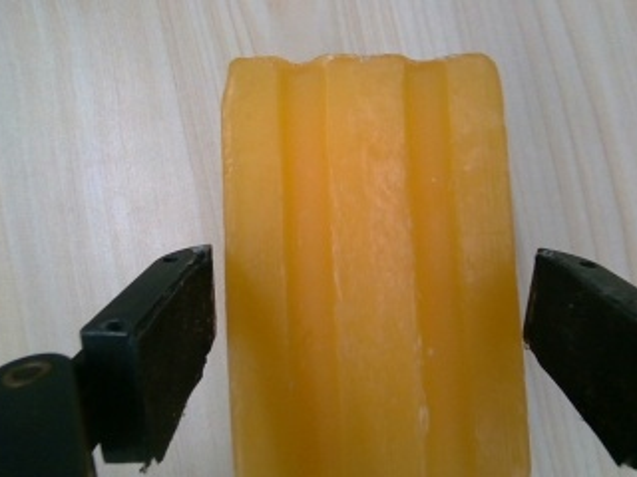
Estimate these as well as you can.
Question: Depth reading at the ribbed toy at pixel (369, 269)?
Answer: 10.2 cm

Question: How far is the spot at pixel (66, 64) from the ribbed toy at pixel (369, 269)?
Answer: 16.9 cm

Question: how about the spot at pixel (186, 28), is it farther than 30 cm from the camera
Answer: no

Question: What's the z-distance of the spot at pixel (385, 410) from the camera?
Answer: 10.0 cm

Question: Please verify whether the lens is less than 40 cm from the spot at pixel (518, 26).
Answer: yes

